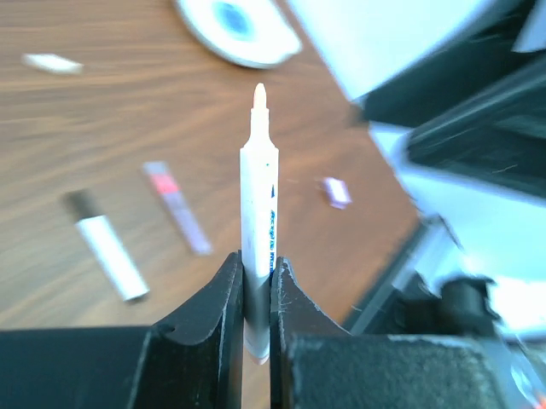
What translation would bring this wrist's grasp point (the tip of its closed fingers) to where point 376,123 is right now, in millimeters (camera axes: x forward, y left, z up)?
(21, -58, 67)

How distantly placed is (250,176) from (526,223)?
2.358 feet

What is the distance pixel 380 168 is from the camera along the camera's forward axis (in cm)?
65.8

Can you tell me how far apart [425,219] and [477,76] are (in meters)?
0.605

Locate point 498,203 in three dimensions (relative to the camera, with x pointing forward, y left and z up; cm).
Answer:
(65.1, -43.5, 0.8)

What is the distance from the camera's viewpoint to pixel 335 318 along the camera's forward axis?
1.513ft

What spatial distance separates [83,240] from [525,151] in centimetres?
33.7

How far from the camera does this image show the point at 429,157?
0.120 metres

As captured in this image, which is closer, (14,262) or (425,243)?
(14,262)

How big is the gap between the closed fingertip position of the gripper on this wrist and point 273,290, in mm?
46

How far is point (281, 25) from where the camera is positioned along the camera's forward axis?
57.8 centimetres

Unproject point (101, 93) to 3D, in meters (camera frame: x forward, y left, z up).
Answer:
(0.369, 0.198, 0.128)

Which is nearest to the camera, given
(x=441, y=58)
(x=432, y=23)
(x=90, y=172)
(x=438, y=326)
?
(x=441, y=58)

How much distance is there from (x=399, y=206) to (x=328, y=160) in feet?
0.631

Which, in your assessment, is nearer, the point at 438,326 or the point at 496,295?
the point at 496,295

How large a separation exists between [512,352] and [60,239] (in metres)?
0.842

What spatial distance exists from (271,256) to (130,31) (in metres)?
0.429

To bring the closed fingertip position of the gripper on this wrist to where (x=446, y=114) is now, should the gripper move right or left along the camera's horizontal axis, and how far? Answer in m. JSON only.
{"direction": "right", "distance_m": 0.068}

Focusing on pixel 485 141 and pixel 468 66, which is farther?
pixel 468 66

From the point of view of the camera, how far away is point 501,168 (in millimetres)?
124

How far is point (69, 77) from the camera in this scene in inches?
13.93

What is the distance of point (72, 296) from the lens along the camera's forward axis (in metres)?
0.290

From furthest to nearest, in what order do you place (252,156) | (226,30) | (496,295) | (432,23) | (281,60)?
(432,23)
(281,60)
(226,30)
(496,295)
(252,156)

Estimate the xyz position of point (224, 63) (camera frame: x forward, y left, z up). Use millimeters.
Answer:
(500, 81, 217)

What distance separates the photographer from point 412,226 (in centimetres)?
65.9

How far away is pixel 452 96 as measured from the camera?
0.165m

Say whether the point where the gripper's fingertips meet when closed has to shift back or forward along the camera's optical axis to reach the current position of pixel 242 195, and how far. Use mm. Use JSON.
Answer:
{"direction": "back", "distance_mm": 36}
